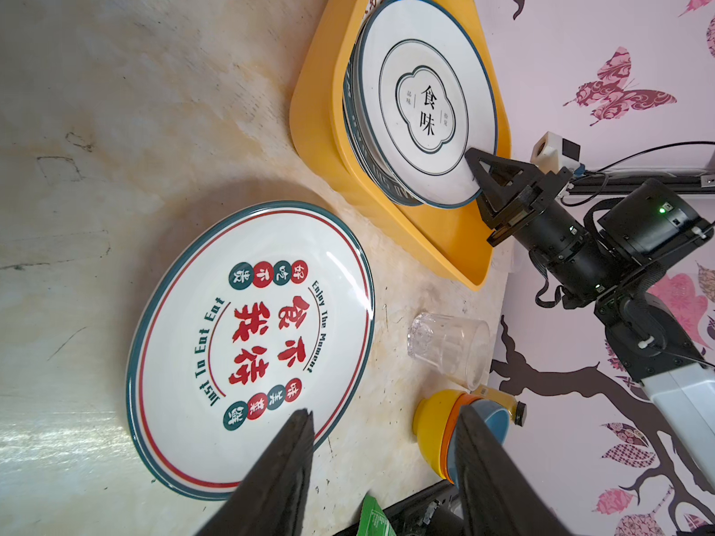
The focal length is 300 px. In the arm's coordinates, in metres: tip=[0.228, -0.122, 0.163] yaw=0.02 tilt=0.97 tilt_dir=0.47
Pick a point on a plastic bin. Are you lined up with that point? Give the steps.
Plastic bin: pixel (443, 237)
Where the gripper would land, going straight down: (186, 330)
Offset right in the image ≈ 0.362 m
Offset up in the image ≈ 0.039 m
Image right, in the arm's axes = (cos(yaw), sin(yaw)) = (cos(0.02), sin(0.02)) = (1.000, 0.020)
Image up, in the arm's axes = (-sin(yaw), cos(yaw)) = (-0.020, 1.000)
Move = offset right · image right + offset up · image up = 0.362 · (1.000, 0.020) + 0.039 · (-0.020, 1.000) = (0.361, 0.046) m
Goal = tip + move = (0.228, -0.122) + (0.361, 0.046) = (0.589, -0.076) m
Length of the move = √(0.361² + 0.046²) = 0.364 m
Lined up (within 0.02 m)? 0.364 ≥ 0.02, so no
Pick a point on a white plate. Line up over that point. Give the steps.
White plate: pixel (256, 330)
Where the gripper would land, going straight down: (186, 330)
Offset right in the image ≈ 0.047 m
Offset up in the image ≈ -0.014 m
Image right, in the arm's axes = (cos(yaw), sin(yaw)) = (cos(0.02), sin(0.02)) = (1.000, 0.020)
Image up, in the arm's axes = (-sin(yaw), cos(yaw)) = (-0.020, 1.000)
Move = offset right · image right + offset up · image up = 0.047 · (1.000, 0.020) + (-0.014) · (-0.020, 1.000) = (0.047, -0.013) m
Goal = tip + move = (0.228, -0.122) + (0.047, -0.013) = (0.275, -0.135) m
Length of the move = √(0.047² + (-0.013)²) = 0.049 m
Lined up before moving (within 0.02 m)? 0.049 ≥ 0.02, so no
